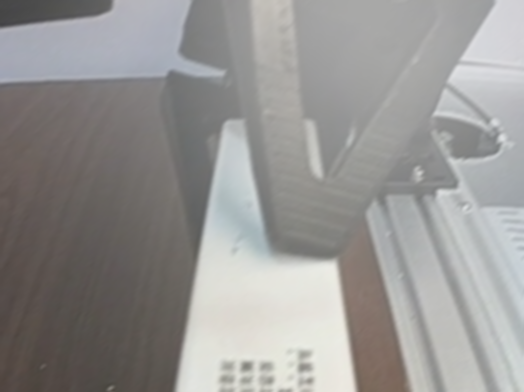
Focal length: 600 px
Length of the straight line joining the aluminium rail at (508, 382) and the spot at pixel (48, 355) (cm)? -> 25.2 cm
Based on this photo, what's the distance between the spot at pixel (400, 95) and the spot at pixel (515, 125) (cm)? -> 49.6 cm
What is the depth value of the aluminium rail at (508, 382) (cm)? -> 29.3 cm
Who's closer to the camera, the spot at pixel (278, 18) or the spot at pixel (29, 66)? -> The spot at pixel (278, 18)
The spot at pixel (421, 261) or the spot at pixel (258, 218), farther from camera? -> The spot at pixel (421, 261)
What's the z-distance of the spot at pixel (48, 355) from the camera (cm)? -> 30.8 cm
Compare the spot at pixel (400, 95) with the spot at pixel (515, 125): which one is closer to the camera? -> The spot at pixel (400, 95)
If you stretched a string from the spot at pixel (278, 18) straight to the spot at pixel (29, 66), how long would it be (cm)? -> 65.8 cm
